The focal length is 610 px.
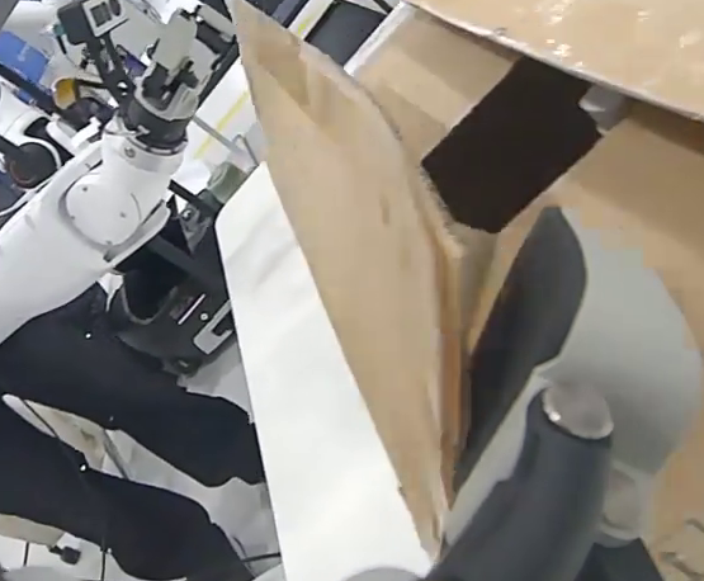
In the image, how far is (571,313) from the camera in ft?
0.277

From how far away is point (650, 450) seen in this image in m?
0.086

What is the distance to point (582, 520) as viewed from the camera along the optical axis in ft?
0.239

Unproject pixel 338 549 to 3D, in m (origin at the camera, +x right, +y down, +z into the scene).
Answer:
(-0.012, 0.165, 0.425)

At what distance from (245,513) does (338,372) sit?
89.0cm

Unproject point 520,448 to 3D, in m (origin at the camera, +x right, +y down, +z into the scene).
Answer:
(0.018, 0.018, 0.076)

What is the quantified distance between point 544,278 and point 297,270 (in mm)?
529

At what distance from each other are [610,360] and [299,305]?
0.507 m

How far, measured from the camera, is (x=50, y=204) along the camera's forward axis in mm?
579

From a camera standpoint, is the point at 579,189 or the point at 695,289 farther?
the point at 579,189

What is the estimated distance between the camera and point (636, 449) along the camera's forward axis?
8.6 centimetres

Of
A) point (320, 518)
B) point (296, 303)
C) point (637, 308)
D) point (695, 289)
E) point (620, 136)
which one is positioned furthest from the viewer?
point (296, 303)

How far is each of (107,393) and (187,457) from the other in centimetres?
20.9

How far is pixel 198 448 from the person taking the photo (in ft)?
3.749

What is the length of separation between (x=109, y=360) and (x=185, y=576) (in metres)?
0.418

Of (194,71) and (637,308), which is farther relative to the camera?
(194,71)

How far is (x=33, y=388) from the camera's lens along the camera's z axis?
3.039 ft

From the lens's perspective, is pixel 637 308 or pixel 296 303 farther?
pixel 296 303

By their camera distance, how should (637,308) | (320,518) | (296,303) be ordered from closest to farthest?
(637,308) < (320,518) < (296,303)

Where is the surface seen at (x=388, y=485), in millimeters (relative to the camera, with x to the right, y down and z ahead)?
(20, 125, 426)

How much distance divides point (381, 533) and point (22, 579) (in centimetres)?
36.9

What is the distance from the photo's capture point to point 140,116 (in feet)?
1.612

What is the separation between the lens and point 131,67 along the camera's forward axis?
0.536 metres
